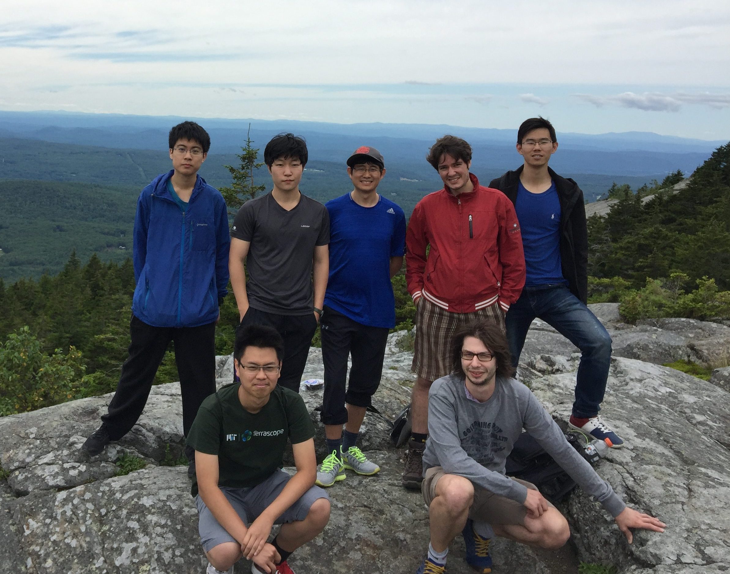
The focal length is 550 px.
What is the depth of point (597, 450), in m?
5.25
